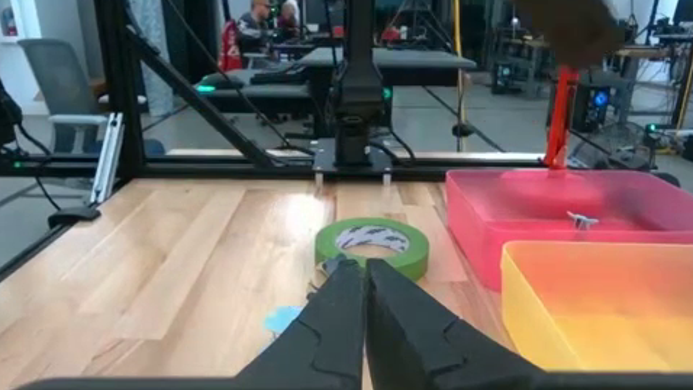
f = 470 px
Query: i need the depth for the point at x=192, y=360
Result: 35.1cm
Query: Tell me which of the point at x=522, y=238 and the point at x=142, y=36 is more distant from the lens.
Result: the point at x=142, y=36
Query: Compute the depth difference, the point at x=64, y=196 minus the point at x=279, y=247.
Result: 16.4cm
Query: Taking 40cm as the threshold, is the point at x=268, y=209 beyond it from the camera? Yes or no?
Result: yes
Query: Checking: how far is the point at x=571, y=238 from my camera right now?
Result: 42.9cm
